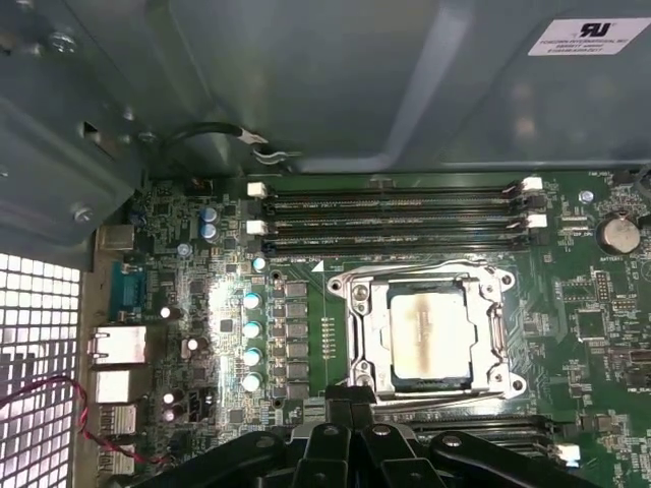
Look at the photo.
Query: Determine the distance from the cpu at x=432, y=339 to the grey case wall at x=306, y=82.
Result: About 14.0cm.
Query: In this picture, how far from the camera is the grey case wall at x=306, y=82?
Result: Its depth is about 15.1cm.
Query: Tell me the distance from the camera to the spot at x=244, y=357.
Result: Roughly 20.7cm.
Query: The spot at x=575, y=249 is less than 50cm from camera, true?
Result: Yes.
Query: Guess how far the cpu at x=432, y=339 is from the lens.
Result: It's roughly 21.0cm from the lens.
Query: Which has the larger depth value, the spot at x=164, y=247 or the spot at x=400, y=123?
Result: The spot at x=164, y=247 is further away.
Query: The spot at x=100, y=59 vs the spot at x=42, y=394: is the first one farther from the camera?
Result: No.
